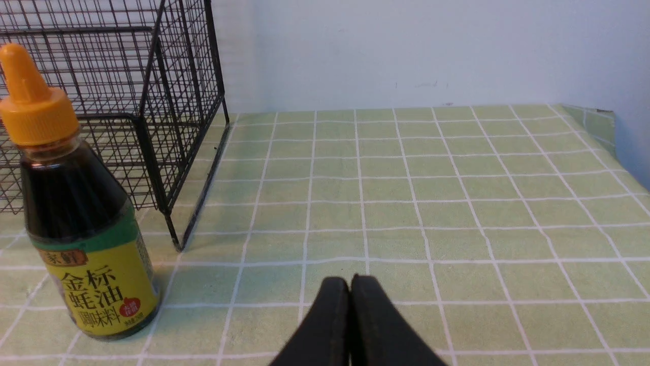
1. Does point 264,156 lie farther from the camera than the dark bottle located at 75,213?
Yes
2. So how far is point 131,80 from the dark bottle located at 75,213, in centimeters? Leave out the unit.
35.0
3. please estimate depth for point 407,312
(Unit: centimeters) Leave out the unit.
31.6
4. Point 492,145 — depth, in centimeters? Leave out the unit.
49.7
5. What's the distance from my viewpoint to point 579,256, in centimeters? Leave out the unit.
35.5
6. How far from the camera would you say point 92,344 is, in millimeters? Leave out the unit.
301
